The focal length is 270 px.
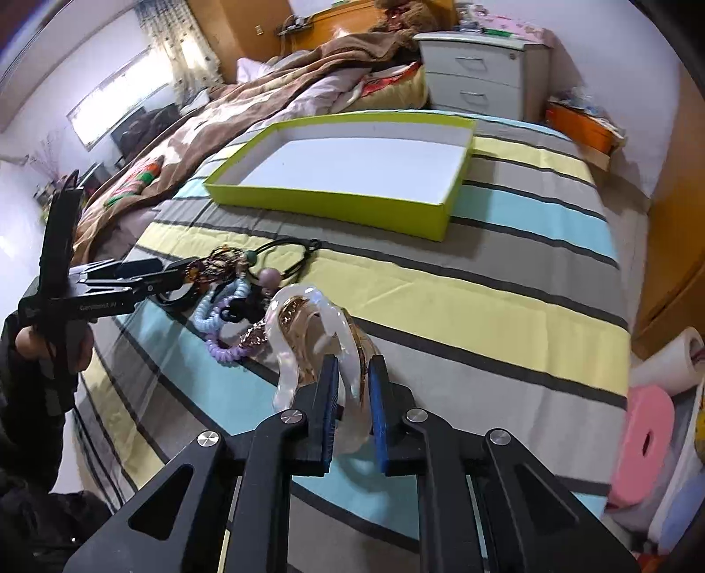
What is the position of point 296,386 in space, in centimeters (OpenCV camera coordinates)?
(-2.6, 4.3, 12.1)

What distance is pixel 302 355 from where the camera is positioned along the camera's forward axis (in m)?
0.131

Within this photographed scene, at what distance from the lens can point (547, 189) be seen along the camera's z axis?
18.1 centimetres

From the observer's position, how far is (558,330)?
0.124m

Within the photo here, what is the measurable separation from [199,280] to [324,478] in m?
0.188

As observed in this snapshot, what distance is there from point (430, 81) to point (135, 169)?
120.9cm

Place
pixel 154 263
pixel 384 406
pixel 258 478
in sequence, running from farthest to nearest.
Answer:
pixel 154 263 > pixel 384 406 > pixel 258 478

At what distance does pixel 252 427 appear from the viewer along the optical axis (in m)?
0.143

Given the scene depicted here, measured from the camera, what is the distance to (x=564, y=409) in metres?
0.101

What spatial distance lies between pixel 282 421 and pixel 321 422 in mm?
12

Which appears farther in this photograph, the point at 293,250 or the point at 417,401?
the point at 293,250

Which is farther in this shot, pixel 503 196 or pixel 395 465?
pixel 503 196

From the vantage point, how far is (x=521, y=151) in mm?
216

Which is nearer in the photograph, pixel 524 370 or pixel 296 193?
pixel 524 370

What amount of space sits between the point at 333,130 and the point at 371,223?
18.9 centimetres

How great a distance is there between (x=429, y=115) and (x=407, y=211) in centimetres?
15.3

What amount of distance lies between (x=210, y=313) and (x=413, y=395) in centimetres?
15.9

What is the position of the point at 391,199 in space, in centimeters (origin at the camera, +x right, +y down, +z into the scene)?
(2.6, -6.2, 16.6)

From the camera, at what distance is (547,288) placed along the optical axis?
5.48 inches

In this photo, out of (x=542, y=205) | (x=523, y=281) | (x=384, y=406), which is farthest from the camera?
(x=542, y=205)

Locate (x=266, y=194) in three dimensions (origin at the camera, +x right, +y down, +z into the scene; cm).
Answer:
(-7.6, -9.2, 22.6)

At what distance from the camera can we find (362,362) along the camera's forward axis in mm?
117

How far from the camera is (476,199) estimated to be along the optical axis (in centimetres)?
19.4
